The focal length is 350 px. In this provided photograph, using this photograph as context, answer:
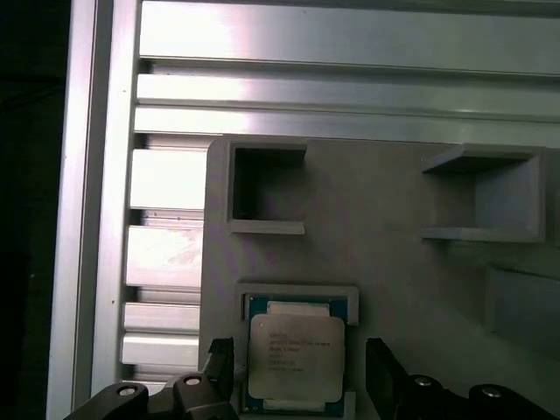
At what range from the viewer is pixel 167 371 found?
17.8 centimetres

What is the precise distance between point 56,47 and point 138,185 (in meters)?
1.141

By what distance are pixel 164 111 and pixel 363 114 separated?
10.5 cm

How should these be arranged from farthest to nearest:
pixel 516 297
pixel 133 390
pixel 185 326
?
pixel 185 326, pixel 516 297, pixel 133 390

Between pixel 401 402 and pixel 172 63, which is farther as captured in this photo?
pixel 172 63

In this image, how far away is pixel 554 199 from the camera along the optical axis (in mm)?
174

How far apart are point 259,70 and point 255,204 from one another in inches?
2.85

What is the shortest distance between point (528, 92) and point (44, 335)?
1.232 meters

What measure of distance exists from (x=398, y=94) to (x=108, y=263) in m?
0.176

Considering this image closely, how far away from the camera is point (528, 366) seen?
171 mm

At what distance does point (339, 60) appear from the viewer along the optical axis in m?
0.182

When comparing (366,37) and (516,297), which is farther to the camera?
(366,37)

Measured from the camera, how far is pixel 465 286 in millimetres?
172

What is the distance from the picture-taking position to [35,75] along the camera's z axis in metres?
0.997

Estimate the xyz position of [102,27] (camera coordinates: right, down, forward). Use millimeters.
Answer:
(-94, -100, 184)

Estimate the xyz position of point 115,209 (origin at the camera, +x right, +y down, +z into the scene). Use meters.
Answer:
(-0.085, -0.002, 0.180)

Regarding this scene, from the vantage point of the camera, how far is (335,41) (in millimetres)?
182

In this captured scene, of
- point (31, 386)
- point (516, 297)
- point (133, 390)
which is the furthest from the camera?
point (31, 386)

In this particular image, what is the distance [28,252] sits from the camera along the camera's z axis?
39.89 inches

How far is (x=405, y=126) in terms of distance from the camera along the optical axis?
7.15 inches

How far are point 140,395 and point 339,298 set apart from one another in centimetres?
9.2

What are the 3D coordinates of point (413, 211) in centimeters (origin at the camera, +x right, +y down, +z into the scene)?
(6.7, -0.1, 17.3)
